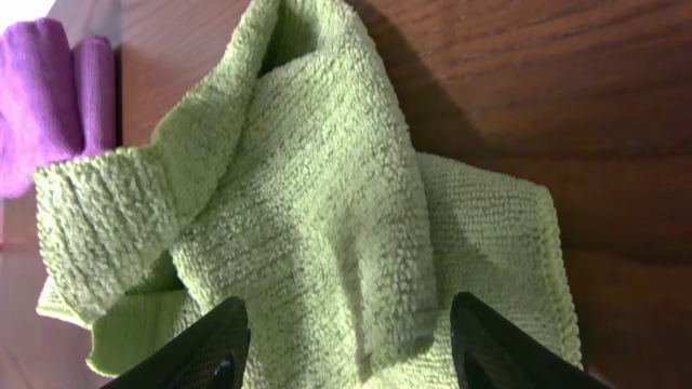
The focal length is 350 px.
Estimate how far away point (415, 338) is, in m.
0.089
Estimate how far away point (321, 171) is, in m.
0.123
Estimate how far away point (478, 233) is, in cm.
9.6
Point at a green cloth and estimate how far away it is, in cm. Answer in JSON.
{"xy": [279, 206], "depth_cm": 13.0}
